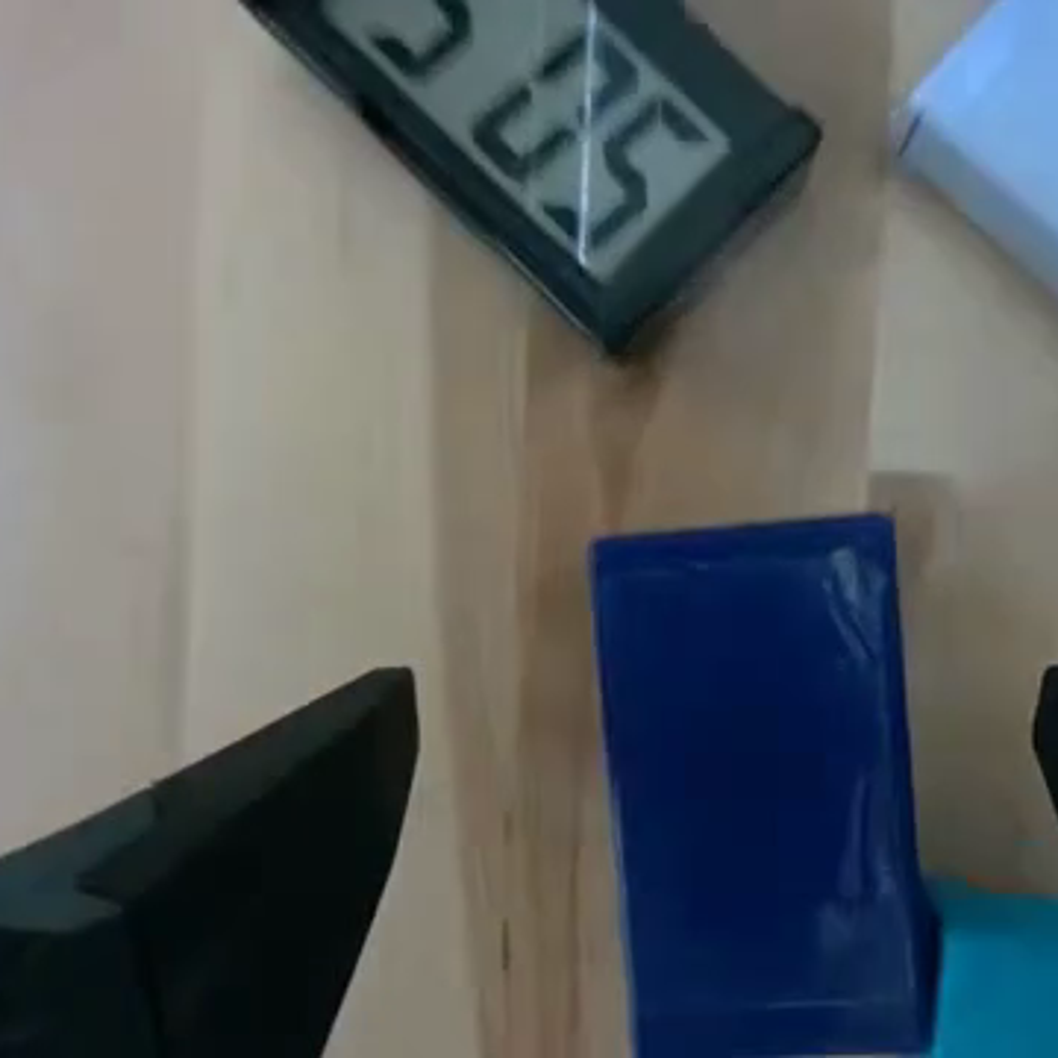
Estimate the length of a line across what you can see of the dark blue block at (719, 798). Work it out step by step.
Real size ≈ 3.1 cm
Edge pixels: (615, 809), (910, 780)
Size in pixels = √((910 - 615)² + (809 - 780)²) = 296 px
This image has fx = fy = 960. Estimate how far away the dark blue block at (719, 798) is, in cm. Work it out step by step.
Distance = focal length · real size / size in pixels = 960 · 3.1 / 296 = 10.1 cm
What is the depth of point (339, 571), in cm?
12.4
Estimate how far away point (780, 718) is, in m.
0.099
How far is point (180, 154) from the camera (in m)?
0.122
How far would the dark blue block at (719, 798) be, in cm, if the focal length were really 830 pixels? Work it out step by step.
Distance = focal length · real size / size in pixels = 830 · 3.1 / 296 = 8.7 cm
